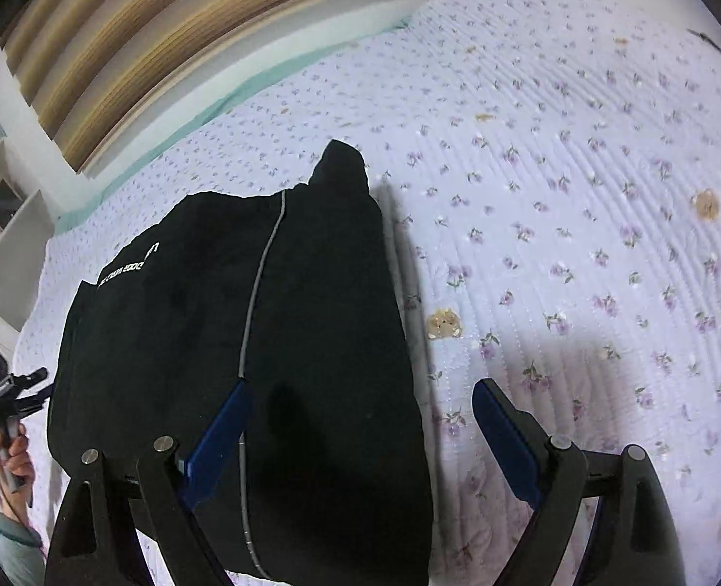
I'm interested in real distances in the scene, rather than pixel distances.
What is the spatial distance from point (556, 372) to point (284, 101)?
61.4 cm

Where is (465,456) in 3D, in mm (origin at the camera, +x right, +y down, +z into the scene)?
(60, 93, 143)

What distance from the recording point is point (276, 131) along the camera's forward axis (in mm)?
447

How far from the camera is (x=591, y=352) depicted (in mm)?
136

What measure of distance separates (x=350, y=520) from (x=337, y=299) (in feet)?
0.378

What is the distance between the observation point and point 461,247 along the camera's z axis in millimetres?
218

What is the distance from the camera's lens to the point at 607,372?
12.6 centimetres

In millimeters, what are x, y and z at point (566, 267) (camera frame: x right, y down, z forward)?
(140, -18, 168)

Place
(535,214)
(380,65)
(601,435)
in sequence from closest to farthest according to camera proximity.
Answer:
(601,435), (535,214), (380,65)

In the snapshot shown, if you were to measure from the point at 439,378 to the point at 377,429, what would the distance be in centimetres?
5.9

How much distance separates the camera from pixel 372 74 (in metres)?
0.420

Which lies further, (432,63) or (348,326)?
(432,63)

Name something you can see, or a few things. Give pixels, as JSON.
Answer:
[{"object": "black garment", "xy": [288, 364]}]

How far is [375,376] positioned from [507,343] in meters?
0.087

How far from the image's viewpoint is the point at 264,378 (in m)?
0.139

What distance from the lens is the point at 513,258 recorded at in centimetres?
19.3

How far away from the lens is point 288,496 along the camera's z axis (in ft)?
0.352

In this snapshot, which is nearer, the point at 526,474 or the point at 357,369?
the point at 526,474
